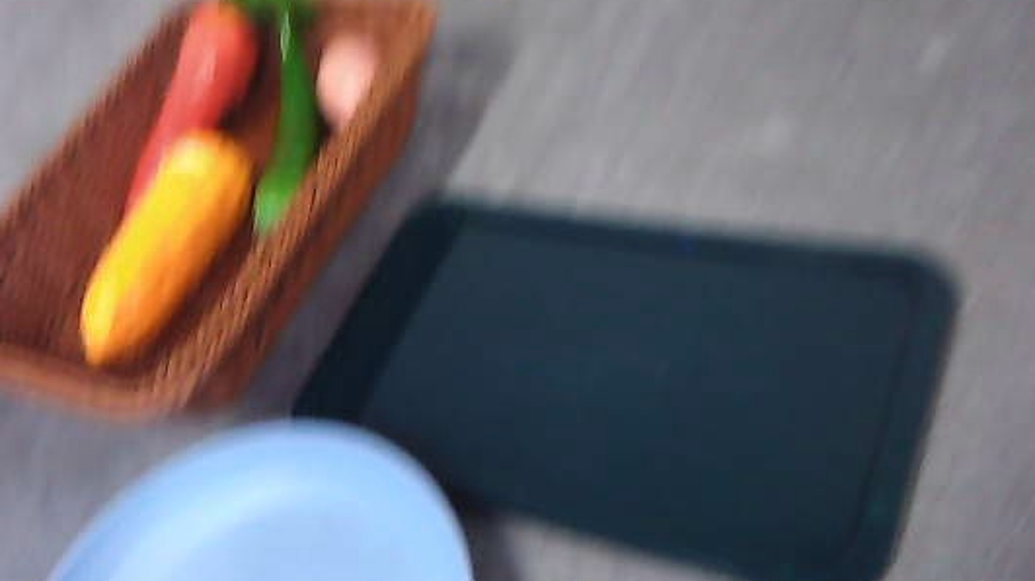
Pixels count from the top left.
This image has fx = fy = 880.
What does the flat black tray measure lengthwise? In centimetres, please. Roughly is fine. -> 27cm
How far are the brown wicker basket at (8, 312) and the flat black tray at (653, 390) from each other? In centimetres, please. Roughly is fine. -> 35cm
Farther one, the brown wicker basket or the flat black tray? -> the brown wicker basket
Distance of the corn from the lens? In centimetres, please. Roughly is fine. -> 45cm
